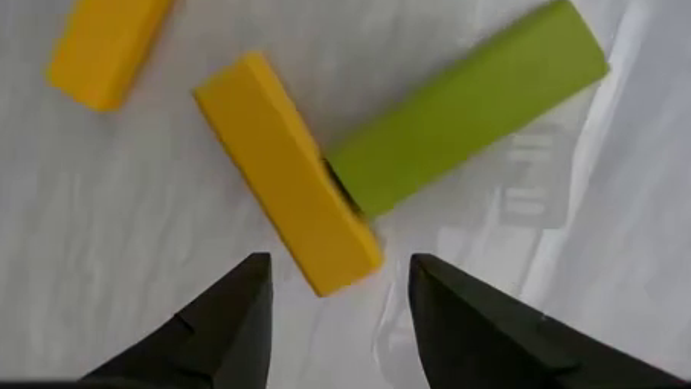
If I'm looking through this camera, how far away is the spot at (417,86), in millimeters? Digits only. 154
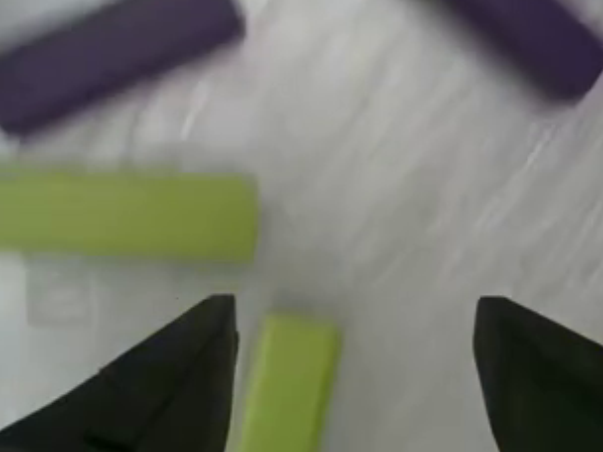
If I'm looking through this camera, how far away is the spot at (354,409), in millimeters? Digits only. 210
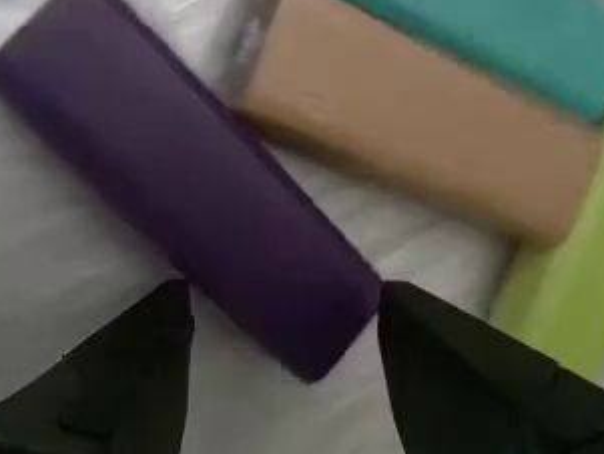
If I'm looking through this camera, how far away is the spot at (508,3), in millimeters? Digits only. 126
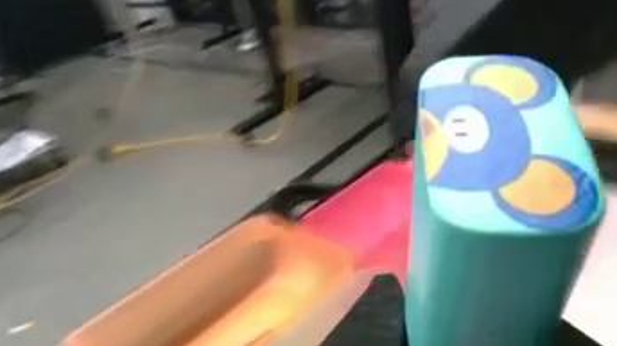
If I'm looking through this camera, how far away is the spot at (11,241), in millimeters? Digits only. 2568
